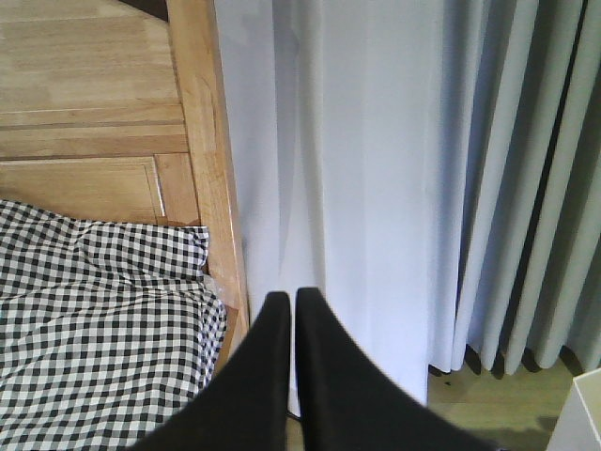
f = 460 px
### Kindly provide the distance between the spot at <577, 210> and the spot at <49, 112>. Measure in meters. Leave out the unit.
1.114

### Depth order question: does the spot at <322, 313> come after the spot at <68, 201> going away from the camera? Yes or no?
no

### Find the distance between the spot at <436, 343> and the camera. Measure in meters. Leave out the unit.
1.230

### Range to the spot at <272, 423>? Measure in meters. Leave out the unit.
0.065

